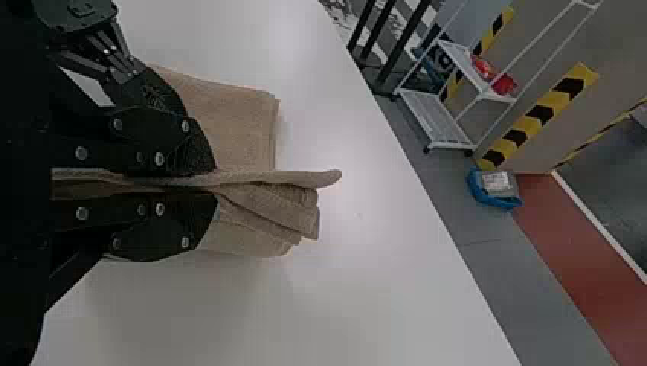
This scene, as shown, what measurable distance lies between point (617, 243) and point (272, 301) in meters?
2.982

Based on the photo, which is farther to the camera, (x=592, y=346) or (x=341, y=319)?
(x=592, y=346)

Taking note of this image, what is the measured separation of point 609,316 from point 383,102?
1.809m

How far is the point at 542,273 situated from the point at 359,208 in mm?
1846

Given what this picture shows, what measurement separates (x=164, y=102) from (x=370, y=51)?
2.439 meters

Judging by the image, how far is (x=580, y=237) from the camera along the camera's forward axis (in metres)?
2.220

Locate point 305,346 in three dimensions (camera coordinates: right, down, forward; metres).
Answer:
(-0.020, 0.146, 0.291)

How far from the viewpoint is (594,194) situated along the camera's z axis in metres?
2.730

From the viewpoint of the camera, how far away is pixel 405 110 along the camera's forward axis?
7.761 feet

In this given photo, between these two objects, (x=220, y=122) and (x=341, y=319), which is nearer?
(x=341, y=319)

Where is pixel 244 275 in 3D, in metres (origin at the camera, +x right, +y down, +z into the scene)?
(-0.079, 0.088, 0.312)

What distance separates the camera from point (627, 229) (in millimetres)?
2563

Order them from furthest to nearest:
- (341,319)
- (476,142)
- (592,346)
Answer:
(476,142)
(592,346)
(341,319)

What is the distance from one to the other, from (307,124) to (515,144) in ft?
6.456

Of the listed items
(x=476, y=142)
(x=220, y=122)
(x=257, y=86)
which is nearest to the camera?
(x=220, y=122)

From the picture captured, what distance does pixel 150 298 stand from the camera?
0.889 ft

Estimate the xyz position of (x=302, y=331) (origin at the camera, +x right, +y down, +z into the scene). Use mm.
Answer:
(-23, 136, 300)

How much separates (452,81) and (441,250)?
2304 mm

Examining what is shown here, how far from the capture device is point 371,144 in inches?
20.57

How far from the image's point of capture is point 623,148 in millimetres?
3883

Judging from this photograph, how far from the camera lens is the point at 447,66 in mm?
2528

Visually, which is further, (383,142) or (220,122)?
(383,142)

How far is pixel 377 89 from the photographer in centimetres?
237.5
